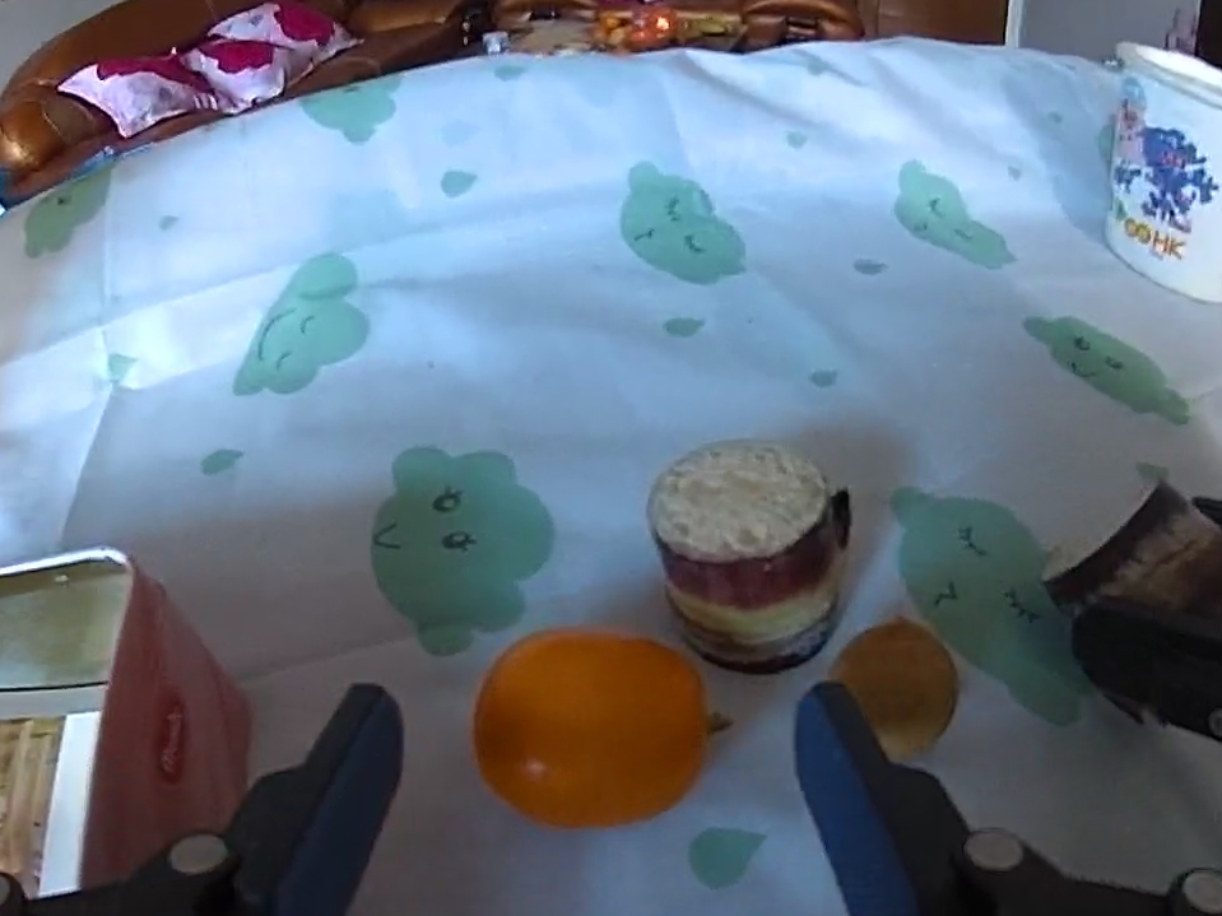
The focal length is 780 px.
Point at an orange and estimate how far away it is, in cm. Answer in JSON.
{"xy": [589, 745], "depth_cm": 11.6}
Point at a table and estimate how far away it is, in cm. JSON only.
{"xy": [492, 293], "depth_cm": 26.2}
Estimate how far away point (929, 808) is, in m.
0.079
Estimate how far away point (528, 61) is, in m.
0.292
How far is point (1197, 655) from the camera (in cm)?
10.1
